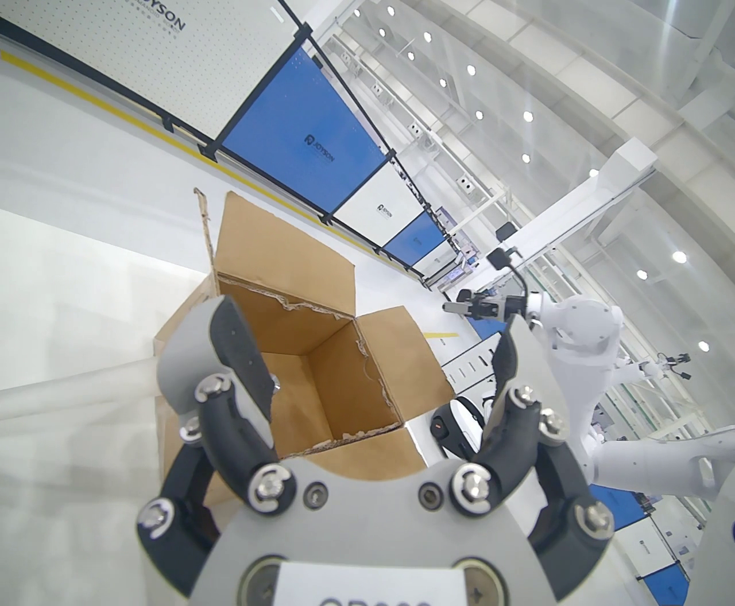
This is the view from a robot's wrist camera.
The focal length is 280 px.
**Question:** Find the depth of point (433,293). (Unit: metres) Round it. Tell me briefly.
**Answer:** The camera sees point (433,293) at a depth of 5.41m.

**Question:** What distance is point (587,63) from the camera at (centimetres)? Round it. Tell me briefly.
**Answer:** The depth of point (587,63) is 401cm.

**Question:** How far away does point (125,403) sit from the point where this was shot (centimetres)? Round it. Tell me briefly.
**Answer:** Point (125,403) lies at roughly 32cm from the camera.

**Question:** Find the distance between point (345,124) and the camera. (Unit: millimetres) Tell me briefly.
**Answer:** Measured from the camera, point (345,124) is 2345mm away.

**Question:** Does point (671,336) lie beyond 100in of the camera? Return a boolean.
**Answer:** True

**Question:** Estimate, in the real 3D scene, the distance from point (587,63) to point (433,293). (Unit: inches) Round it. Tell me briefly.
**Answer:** The Euclidean distance from point (587,63) to point (433,293) measures 180in.

